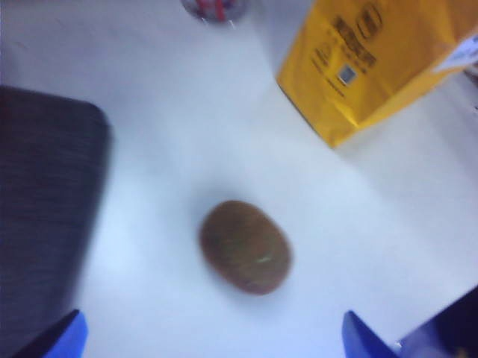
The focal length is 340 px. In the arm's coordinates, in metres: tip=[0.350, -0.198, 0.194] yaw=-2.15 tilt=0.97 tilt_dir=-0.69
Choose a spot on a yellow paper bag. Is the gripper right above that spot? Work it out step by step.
Yellow paper bag: at (364, 57)
Spot straight below the gripper: (191, 333)
Offset right in the image ~ 0.100 m
Offset up in the image ~ 0.178 m
Image right, in the arm's axes = (cos(yaw), sin(yaw)) = (cos(-2.15), sin(-2.15)) = (-0.547, -0.837)
Image up, in the arm's axes = (-sin(yaw), cos(yaw)) = (0.837, -0.547)
Move = offset right * image right + offset up * image up = 0.100 * (-0.547, -0.837) + 0.178 * (0.837, -0.547) = (0.094, -0.181) m
New position = tip + move = (0.350, -0.198) + (0.094, -0.181) = (0.444, -0.379) m
Distance to move = sqrt(0.094**2 + (-0.181)**2) = 0.204 m
Lined up (within 0.02 m)? 0.204 >= 0.02, so no
